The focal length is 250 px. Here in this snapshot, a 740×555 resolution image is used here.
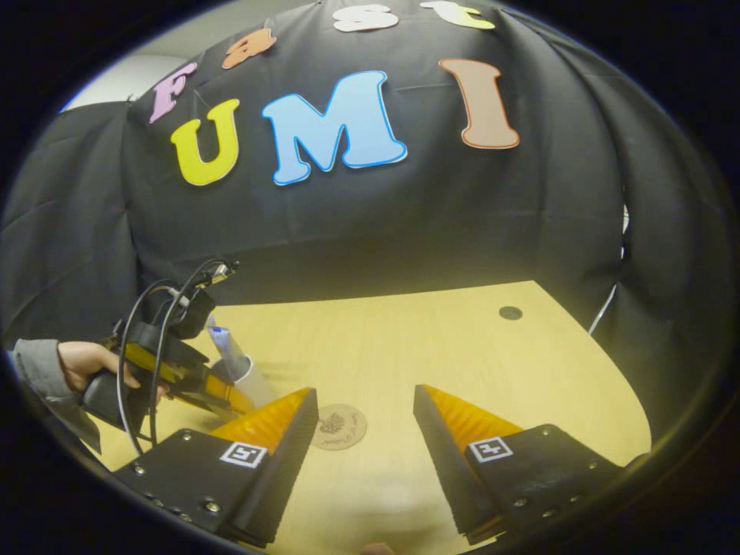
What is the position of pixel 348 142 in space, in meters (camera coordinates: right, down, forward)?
(-0.051, -0.371, 0.515)

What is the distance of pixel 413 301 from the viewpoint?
0.613 meters

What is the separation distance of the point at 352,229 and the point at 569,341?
0.575 metres

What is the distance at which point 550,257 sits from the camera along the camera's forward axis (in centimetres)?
53.5

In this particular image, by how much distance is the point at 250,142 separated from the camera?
557 millimetres

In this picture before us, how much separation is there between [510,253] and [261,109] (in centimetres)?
83.4

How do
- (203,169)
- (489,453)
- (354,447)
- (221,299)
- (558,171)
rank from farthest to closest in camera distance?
(221,299)
(203,169)
(558,171)
(354,447)
(489,453)

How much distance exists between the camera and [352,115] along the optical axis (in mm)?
479

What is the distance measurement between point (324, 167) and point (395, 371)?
545mm

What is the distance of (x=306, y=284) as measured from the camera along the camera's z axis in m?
0.708

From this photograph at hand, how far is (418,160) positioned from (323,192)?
0.818 ft

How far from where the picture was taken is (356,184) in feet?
1.838

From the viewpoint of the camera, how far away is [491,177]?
0.495m

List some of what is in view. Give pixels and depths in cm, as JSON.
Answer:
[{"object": "cup", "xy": [251, 378], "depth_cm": 29.6}, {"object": "coaster", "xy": [338, 426], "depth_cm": 29.5}]

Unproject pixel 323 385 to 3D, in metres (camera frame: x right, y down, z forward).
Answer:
(-0.080, 0.213, 0.387)

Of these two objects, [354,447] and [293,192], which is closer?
[354,447]

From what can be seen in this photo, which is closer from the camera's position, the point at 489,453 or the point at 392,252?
the point at 489,453

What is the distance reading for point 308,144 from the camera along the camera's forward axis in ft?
1.764
